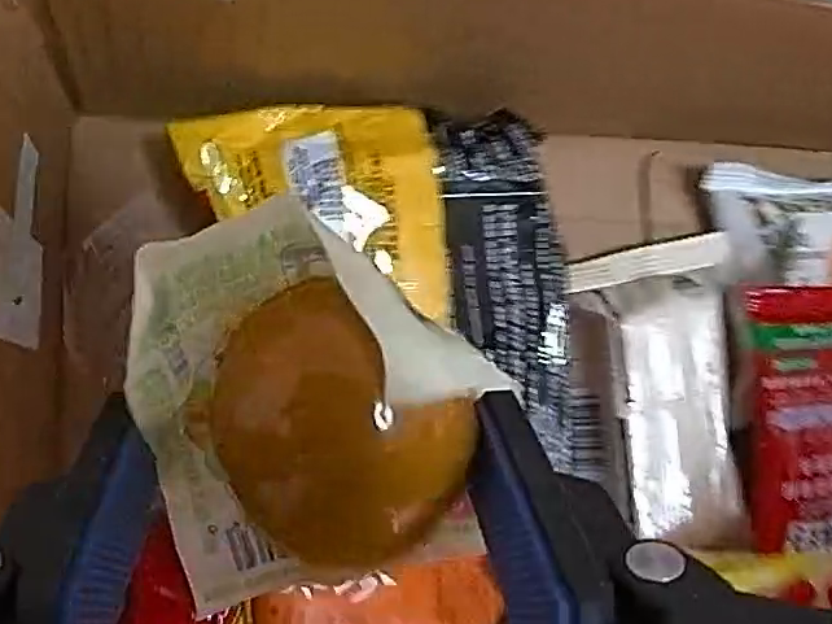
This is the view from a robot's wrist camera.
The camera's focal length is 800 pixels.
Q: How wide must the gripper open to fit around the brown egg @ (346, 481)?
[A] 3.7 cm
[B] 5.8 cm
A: [A] 3.7 cm
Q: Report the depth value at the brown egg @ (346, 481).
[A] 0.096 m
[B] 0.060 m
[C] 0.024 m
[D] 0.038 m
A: [A] 0.096 m
